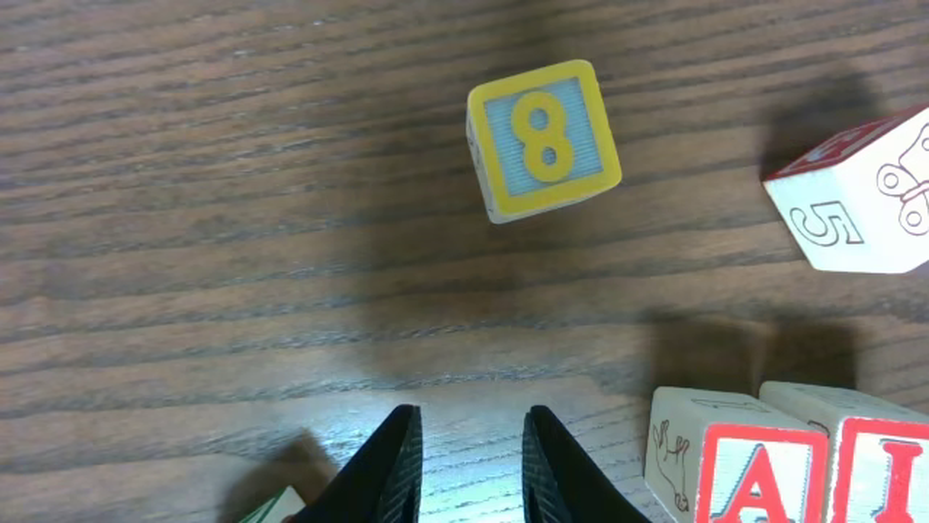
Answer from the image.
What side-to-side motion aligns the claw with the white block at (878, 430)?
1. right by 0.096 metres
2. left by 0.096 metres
1. right by 0.096 metres
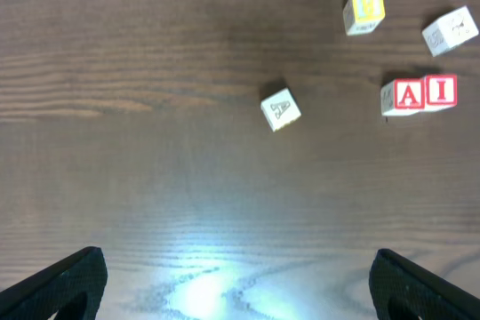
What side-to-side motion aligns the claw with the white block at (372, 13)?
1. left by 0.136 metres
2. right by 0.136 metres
2. right by 0.136 metres
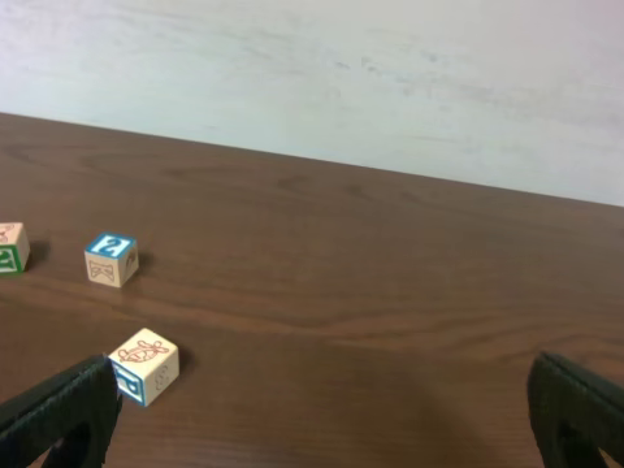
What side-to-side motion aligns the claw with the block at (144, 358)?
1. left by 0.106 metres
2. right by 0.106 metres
1. left by 0.106 metres
